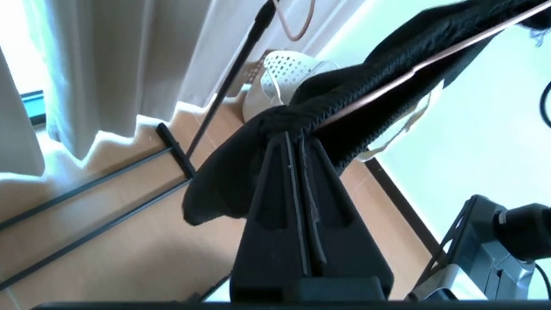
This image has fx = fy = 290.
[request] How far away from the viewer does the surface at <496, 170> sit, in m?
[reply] 1.337 m
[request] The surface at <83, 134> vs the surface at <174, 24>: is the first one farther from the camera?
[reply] yes
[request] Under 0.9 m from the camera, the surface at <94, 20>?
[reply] yes
